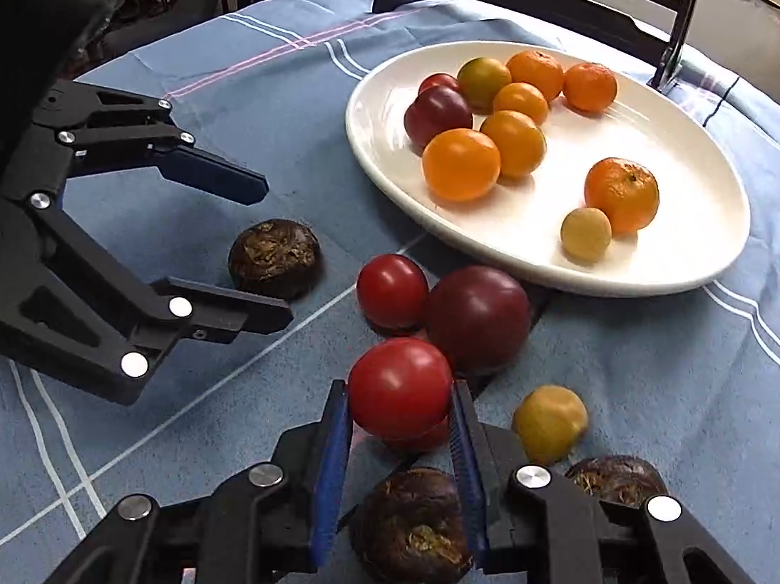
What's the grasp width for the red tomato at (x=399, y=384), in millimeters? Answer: About 28 mm across.
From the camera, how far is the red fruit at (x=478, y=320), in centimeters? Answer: Roughly 15.0 cm from the viewpoint.
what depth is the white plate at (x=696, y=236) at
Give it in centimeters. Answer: The depth is 21.0 cm.
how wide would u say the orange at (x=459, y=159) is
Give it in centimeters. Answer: Roughly 3.9 cm.
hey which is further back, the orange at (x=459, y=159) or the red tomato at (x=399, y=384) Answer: Looks like the orange.
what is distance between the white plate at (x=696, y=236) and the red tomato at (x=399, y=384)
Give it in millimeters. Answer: The distance is about 204 mm.
